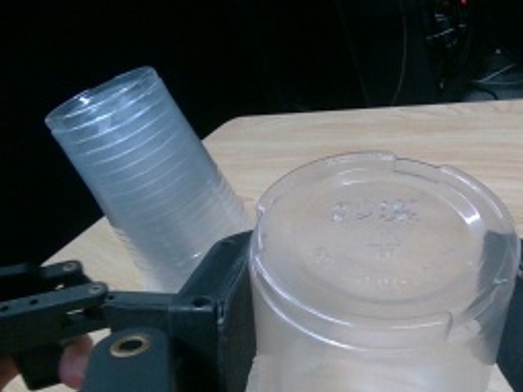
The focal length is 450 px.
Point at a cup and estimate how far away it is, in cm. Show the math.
Pixel: (384, 247)
Edges: (257, 322), (503, 322)
Span in the image = 503 - 257 = 246 px
Actual span ≈ 4.4 cm
Depth = focal length × actual span / span in the image = 450 × 4.4 / 246 = 8.0 cm
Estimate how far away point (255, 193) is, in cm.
48.5
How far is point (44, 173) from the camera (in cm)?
106.0
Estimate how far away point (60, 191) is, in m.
1.097
